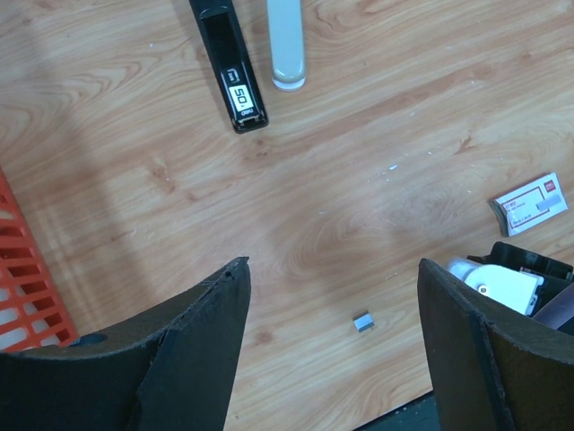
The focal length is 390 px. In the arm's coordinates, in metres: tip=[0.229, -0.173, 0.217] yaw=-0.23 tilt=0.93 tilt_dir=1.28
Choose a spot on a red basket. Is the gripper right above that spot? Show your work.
Red basket: pixel (9, 316)
Where the gripper would land: (311, 246)
Gap right in the image ≈ -0.206 m
Gap up in the image ≈ -0.047 m
Image right, in the arm's axes = (cos(yaw), sin(yaw)) = (cos(-0.23), sin(-0.23)) = (0.974, -0.228)
Image up, in the arm's axes = (-sin(yaw), cos(yaw)) = (0.228, 0.974)
Move = gap right * image right + gap up * image up = -0.206 * (0.974, -0.228) + (-0.047) * (0.228, 0.974) = (-0.211, 0.001) m
Goal = tip + move = (0.229, -0.173) + (-0.211, 0.001) = (0.018, -0.172) m
Length of the move = sqrt((-0.211)^2 + 0.001^2) = 0.211 m
Lined up (within 0.02 m)? 0.211 >= 0.02, so no
